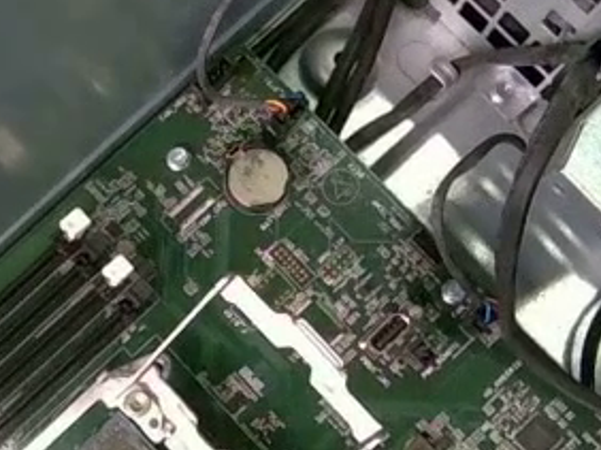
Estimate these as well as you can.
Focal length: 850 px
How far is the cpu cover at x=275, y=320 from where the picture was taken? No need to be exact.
Approximately 28 centimetres.

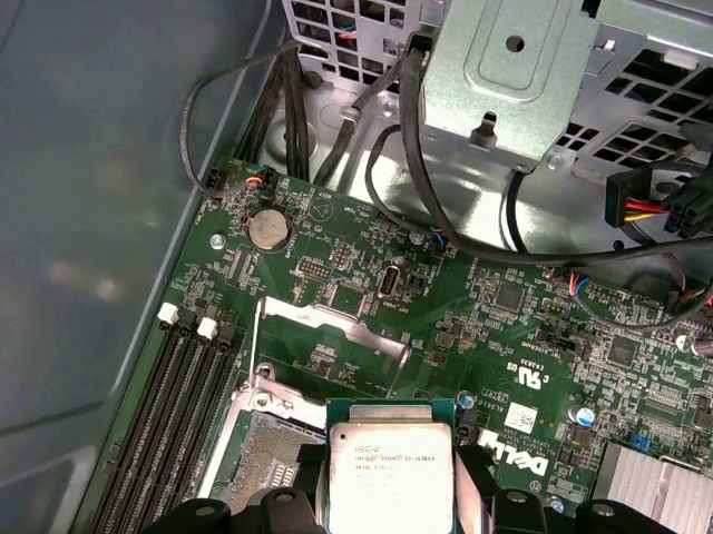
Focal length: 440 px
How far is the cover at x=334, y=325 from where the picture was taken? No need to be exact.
Approximately 22 centimetres.

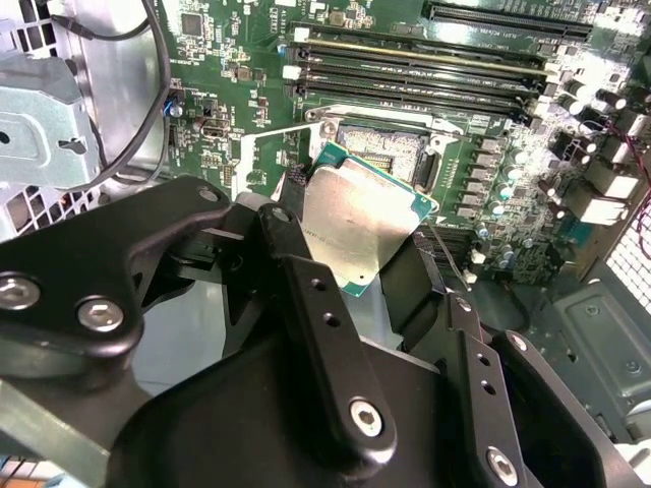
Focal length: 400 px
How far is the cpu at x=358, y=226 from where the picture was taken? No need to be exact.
Approximately 15 centimetres.

